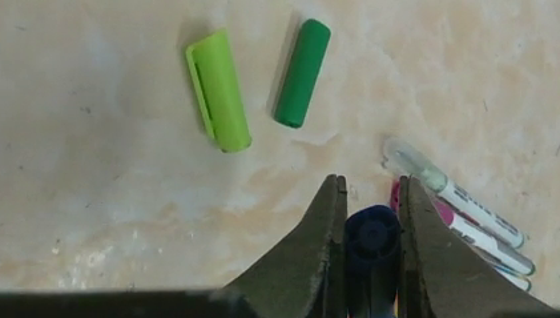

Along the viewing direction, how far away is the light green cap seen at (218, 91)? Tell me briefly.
Estimated at 0.198 metres.
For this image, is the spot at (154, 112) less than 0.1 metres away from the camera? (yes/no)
No.
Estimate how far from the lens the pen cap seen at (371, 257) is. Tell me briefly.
Looks like 0.118 metres.
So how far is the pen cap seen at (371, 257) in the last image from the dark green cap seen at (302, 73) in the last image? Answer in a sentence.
The distance is about 0.117 metres.
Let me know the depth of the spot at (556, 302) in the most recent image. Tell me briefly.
Around 0.381 metres.
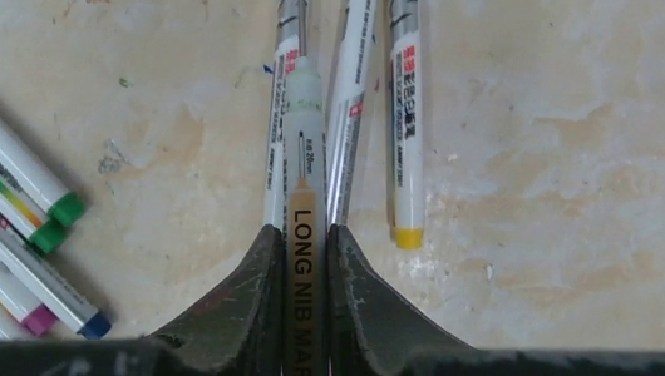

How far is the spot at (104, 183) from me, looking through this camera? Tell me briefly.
Looks like 0.186 metres.
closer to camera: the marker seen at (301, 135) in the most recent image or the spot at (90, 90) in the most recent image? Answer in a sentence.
The marker seen at (301, 135) in the most recent image is in front.
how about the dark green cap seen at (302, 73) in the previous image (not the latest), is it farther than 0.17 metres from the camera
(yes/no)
Yes.
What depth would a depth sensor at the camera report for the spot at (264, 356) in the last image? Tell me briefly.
Looks like 0.076 metres.
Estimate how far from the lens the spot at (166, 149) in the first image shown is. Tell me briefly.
Roughly 0.198 metres from the viewpoint.
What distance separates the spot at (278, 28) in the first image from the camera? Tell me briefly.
Depth: 0.224 metres.
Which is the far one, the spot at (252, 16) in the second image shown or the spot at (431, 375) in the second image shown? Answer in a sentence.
The spot at (252, 16) in the second image shown is the farther one.
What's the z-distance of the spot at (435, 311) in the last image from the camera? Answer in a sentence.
I'd say 0.197 metres.
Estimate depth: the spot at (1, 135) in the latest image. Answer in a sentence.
I'd say 0.174 metres.
